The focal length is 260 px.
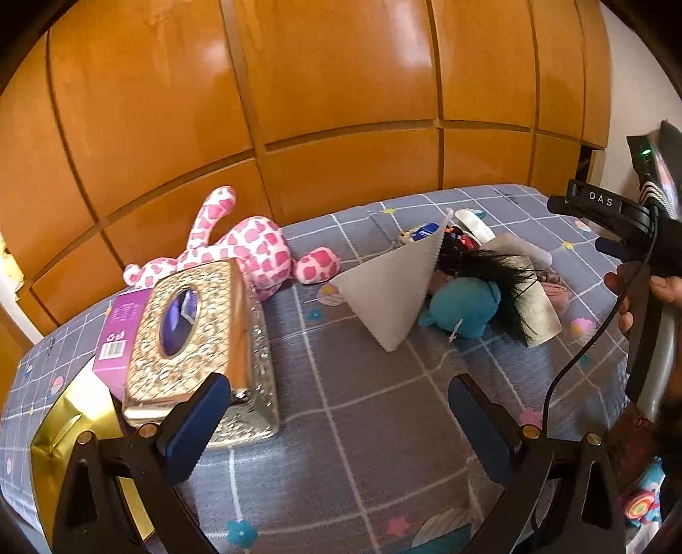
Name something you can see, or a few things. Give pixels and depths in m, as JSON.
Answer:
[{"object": "pink spotted plush toy", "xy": [252, 247], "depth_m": 0.274}, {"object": "tissue box", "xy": [200, 337], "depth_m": 0.177}]

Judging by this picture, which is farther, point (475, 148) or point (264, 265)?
point (475, 148)

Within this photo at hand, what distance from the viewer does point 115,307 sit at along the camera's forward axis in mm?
225

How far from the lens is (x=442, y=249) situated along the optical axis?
1.001 feet

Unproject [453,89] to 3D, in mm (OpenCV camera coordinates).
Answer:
(252, -457, 399)

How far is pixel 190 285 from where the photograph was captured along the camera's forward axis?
0.732 ft

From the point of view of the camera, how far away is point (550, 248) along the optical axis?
0.360 m

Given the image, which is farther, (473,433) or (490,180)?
(490,180)

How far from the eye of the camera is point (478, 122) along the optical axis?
0.465 m

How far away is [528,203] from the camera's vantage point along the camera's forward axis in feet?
1.574

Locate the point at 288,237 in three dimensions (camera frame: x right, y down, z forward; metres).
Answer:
(-0.091, -0.107, 0.458)

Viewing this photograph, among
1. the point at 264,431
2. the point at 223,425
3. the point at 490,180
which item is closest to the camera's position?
the point at 223,425

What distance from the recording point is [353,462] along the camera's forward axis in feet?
0.632

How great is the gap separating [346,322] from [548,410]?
255mm

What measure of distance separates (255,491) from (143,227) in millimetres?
513

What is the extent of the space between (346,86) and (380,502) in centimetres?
58.9

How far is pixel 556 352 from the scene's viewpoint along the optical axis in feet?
0.741

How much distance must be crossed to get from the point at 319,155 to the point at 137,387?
0.470m
